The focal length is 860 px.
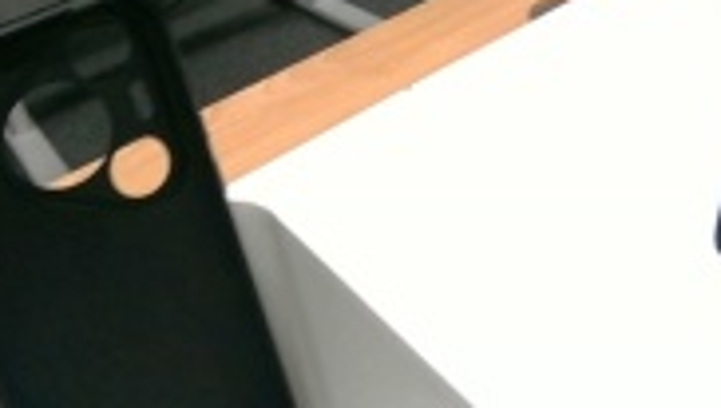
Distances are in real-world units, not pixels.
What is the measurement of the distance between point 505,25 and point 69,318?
390 mm

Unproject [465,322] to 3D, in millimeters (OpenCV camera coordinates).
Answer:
(38, 44, 337)

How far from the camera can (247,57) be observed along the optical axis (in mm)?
1834

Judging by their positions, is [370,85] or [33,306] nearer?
[33,306]

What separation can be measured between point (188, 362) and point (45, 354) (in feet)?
0.14

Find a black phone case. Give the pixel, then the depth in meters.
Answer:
(116, 303), 0.236 meters

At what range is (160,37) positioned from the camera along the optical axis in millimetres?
217

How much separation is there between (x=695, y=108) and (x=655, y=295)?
131mm

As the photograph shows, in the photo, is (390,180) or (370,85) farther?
(370,85)

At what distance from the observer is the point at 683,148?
0.41 metres

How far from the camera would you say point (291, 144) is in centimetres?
46.8

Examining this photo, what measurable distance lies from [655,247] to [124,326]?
21.9 centimetres

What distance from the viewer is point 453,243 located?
373 mm

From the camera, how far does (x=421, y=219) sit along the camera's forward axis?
386 millimetres

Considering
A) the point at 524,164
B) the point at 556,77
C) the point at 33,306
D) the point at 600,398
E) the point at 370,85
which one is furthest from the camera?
the point at 370,85

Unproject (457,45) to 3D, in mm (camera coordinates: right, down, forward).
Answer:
(58, -99, 536)

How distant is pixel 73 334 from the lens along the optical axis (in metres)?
0.23

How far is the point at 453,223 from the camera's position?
0.38m
